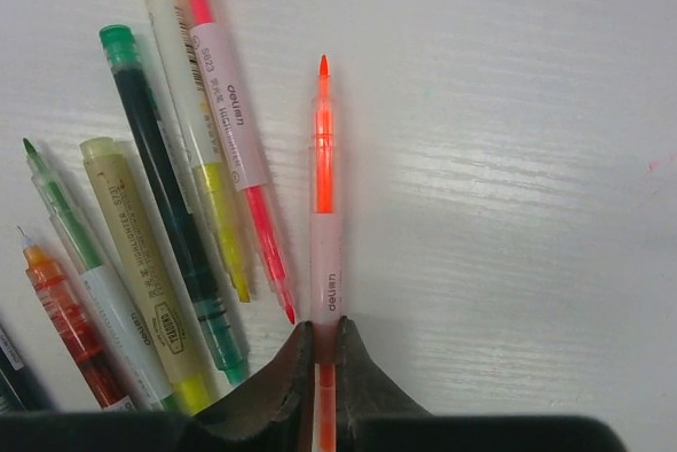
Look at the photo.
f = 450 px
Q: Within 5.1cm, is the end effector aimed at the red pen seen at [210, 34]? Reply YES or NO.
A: NO
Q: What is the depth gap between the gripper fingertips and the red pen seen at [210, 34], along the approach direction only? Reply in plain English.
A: Only counting the approach direction, the red pen seen at [210, 34] is forward of the fingertip plane by 56mm.
